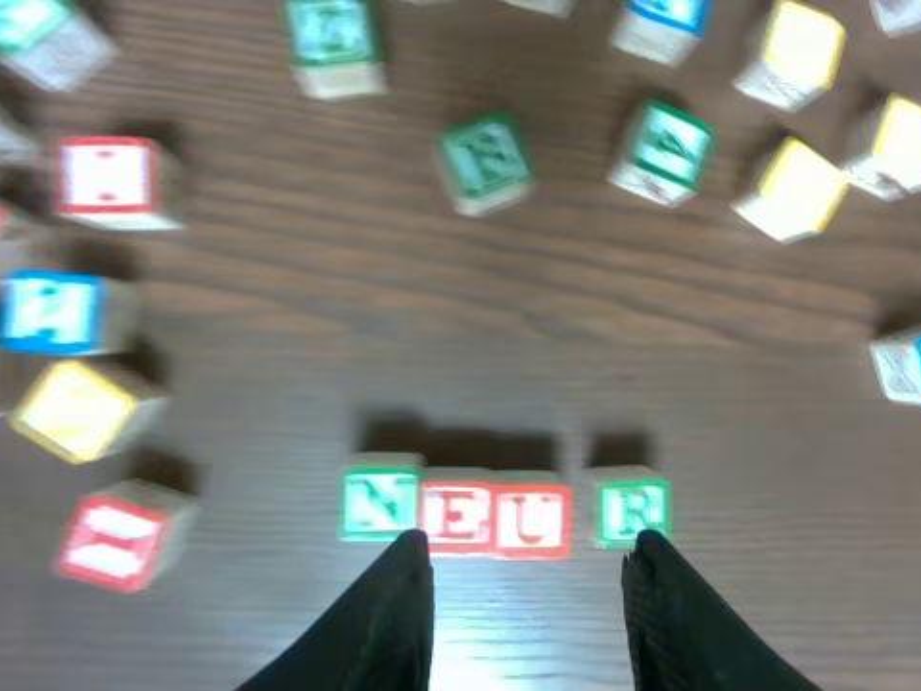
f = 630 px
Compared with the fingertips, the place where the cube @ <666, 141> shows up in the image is higher.
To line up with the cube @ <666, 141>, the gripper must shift right.
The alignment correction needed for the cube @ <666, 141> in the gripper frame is 6.0 centimeters right and 3.4 centimeters up.
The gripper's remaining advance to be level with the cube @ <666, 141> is 20.4 centimeters.
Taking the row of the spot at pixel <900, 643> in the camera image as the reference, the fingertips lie above it.
